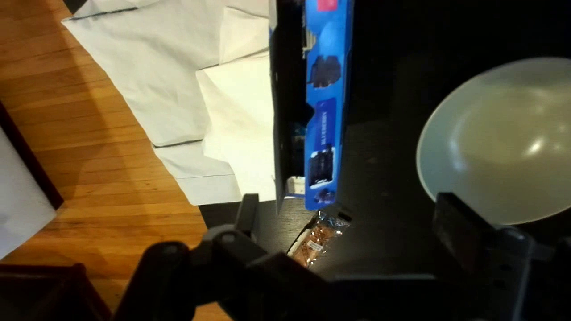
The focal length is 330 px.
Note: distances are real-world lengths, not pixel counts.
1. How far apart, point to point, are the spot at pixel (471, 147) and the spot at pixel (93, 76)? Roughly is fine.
A straight line from the spot at pixel (471, 147) to the spot at pixel (93, 76) would be 51 in long.
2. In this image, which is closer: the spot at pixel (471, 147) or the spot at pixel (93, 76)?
Looking at the spot at pixel (471, 147) and the spot at pixel (93, 76), what sits nearer the lens is the spot at pixel (471, 147).
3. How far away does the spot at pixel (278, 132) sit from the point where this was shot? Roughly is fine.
The spot at pixel (278, 132) appears at a camera distance of 8 in.
